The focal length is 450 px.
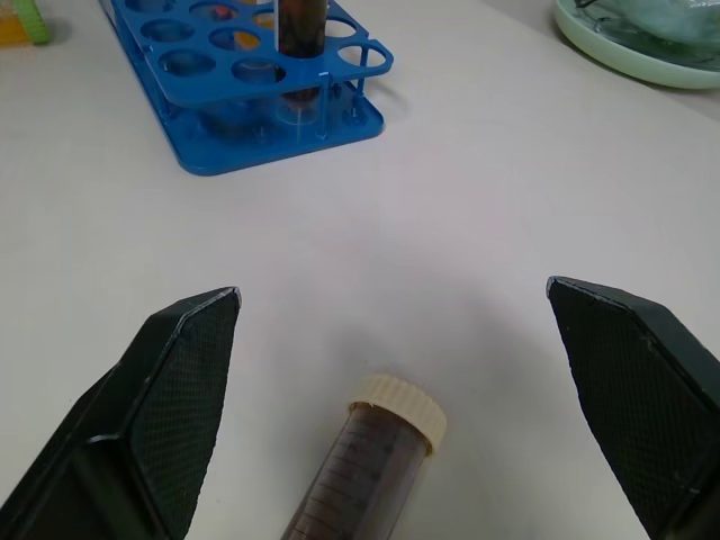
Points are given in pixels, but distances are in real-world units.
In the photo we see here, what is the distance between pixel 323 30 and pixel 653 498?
252 mm

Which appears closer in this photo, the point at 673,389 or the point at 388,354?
the point at 673,389

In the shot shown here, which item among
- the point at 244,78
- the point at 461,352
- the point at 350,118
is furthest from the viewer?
the point at 350,118

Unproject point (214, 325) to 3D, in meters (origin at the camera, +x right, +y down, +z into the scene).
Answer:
(-0.027, 0.011, 0.085)

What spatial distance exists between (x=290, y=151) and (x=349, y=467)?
7.11 inches

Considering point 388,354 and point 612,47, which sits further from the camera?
point 612,47

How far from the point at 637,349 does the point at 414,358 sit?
11.6 cm

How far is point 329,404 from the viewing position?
168 millimetres

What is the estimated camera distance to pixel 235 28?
0.847 ft

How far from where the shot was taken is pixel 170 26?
25.4 cm

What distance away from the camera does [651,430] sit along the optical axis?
2.63 inches

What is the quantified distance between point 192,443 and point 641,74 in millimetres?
466

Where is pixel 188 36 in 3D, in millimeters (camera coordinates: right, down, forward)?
(-96, -135, 256)

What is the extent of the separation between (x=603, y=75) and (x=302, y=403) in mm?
402

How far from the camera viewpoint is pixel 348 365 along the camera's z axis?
178mm

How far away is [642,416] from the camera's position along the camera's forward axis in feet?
0.226

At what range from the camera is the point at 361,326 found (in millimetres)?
191

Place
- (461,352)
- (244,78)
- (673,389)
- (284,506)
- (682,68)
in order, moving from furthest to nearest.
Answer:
(682,68)
(244,78)
(461,352)
(284,506)
(673,389)

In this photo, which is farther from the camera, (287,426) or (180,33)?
(180,33)

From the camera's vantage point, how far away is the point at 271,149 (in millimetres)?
254

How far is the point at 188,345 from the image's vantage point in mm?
72

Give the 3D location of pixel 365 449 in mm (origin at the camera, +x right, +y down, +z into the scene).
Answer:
(4, 57, 139)

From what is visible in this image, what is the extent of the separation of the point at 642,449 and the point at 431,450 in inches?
3.34
